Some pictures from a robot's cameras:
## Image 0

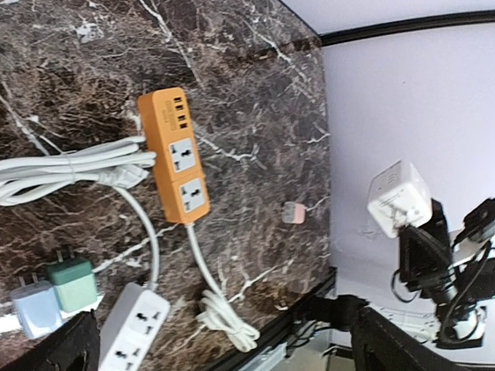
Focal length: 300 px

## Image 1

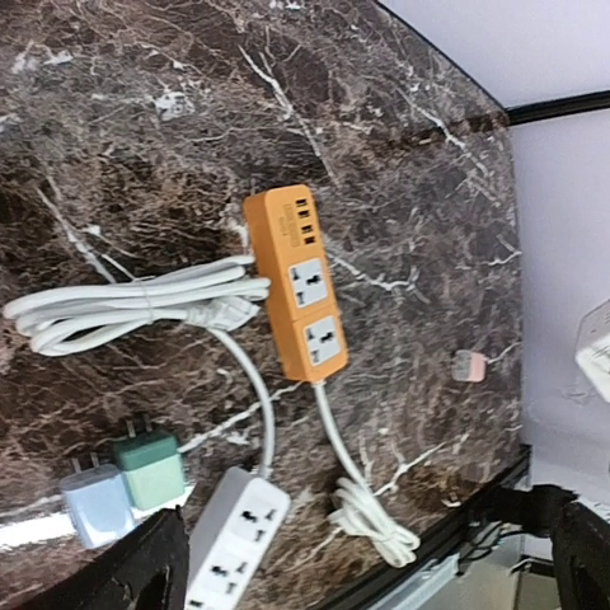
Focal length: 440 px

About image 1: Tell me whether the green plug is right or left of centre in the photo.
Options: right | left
left

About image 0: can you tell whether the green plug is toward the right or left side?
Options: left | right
left

